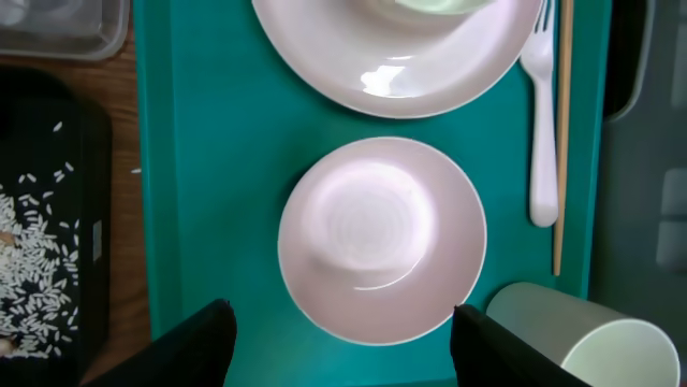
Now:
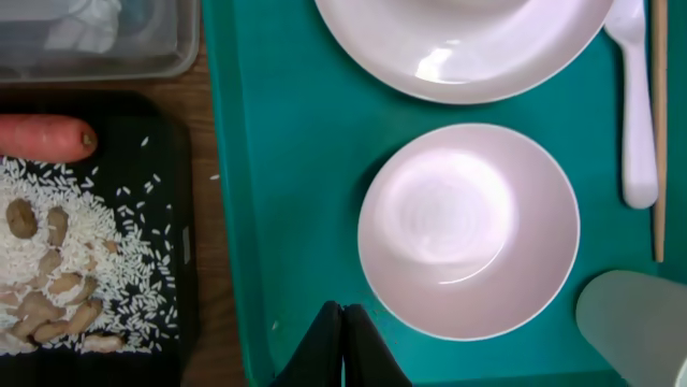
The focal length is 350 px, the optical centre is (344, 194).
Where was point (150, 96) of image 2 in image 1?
[68, 78]
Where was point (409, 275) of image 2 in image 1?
[332, 281]
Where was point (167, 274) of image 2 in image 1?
[75, 271]
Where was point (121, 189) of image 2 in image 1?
[25, 176]
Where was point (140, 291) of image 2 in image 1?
[39, 290]
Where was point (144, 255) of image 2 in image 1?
[48, 249]
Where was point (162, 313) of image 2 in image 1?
[65, 314]
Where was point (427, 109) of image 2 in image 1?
[356, 120]
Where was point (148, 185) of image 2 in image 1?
[58, 174]
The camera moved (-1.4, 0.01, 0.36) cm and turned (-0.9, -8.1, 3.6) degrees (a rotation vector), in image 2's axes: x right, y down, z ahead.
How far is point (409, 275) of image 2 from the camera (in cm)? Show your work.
Same point in image 1: (332, 281)
Lens distortion: small
Corrected for the turn = (332, 281) rotated by (0.9, 8.1, -3.6) degrees = (387, 275)
Parallax in x = 387 - 409 = -22 px
Pixels from centre = 387 - 344 = 43 px
Depth = (focal length × move right - pixels from centre × move ahead) / parallax = (350 × (-1.4) - 43 × 0.36) / (-22) = (-490 - 15.48) / (-22) = -505.48 / (-22) = 23.0 cm
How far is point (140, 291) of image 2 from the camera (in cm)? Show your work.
Same point in image 1: (39, 290)
Lens distortion: small
Corrected for the turn = (39, 290) rotated by (0.9, 8.1, -3.6) degrees = (123, 290)
Parallax in x = 123 - 140 = -17 px
Pixels from centre = 123 - 344 = -221 px
Depth = (focal length × move right - pixels from centre × move ahead) / parallax = (350 × (-1.4) - (-221) × 0.36) / (-17) = (-490 - (-79.56)) / (-17) = -410.44 / (-17) = 24.1 cm
